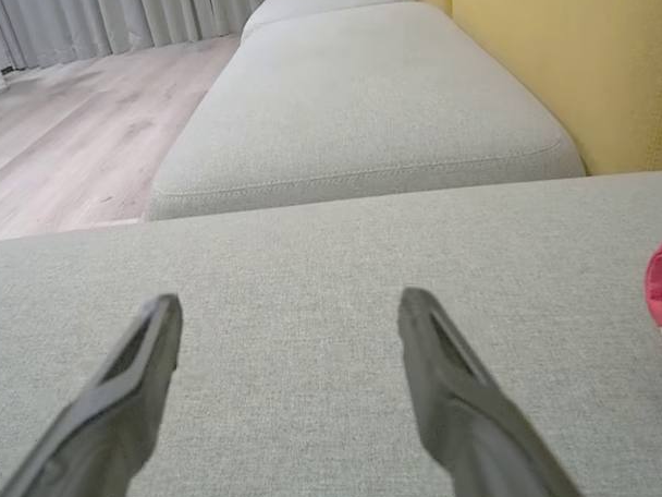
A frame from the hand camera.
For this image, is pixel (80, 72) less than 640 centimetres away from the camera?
Yes.

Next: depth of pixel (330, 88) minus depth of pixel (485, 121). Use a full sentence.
The additional distance from the camera to pixel (330, 88), beyond pixel (485, 121), is 14.2 centimetres.

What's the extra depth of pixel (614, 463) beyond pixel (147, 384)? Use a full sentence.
Behind pixel (147, 384), at a greater camera distance, sits pixel (614, 463), by 16.0 centimetres.

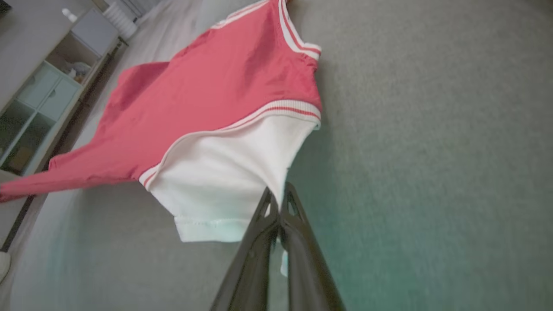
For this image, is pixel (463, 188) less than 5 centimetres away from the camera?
No.

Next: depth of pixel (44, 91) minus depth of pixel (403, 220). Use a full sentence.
The additional distance from the camera to pixel (44, 91), beyond pixel (403, 220), is 148.7 centimetres.

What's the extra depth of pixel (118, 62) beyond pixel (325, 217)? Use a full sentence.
Behind pixel (325, 217), at a greater camera distance, sits pixel (118, 62), by 219.3 centimetres.

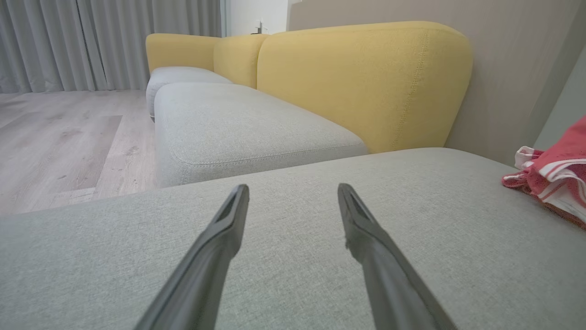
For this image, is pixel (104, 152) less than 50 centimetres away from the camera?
No.

